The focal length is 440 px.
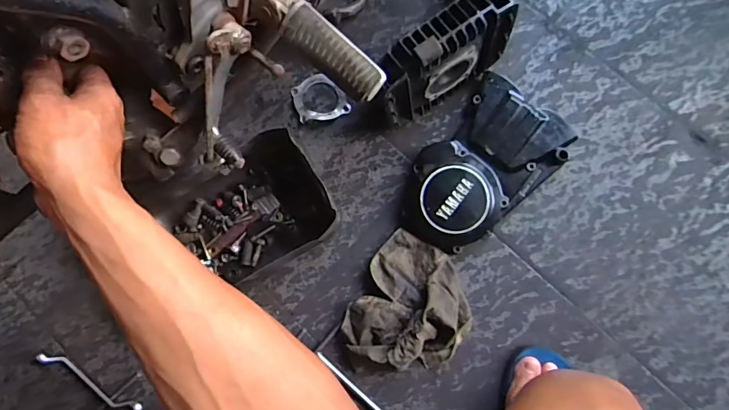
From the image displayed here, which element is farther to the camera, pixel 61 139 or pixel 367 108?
pixel 367 108

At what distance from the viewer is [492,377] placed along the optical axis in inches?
25.36

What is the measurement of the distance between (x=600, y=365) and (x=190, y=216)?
630mm

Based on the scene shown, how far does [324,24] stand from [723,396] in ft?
2.290

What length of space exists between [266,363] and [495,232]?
0.441m

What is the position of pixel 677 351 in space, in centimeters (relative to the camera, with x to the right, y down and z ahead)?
(42.8, 20.0, 61.9)

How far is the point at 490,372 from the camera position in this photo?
0.644 m

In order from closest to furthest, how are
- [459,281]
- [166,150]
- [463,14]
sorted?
[166,150]
[463,14]
[459,281]

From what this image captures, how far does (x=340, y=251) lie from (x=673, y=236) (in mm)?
468

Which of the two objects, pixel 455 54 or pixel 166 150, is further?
pixel 455 54

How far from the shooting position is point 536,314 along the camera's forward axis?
63.9cm

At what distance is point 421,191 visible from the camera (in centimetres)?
62.5

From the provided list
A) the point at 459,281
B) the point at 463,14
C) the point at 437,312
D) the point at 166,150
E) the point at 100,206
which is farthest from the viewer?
the point at 459,281

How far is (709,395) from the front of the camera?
1.997ft

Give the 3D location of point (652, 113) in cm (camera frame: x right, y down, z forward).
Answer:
(41.6, -13.3, 64.3)

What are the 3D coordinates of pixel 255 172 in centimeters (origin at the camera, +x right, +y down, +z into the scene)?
(-16.8, -5.1, 68.2)

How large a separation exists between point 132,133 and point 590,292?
1.990 ft

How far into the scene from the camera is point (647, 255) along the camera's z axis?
62.6 centimetres

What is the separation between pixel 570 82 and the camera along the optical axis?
0.649 m

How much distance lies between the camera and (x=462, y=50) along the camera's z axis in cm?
53.1

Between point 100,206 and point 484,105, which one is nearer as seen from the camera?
point 100,206

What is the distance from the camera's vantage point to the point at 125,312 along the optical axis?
0.963ft

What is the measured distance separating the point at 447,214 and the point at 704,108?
401 mm
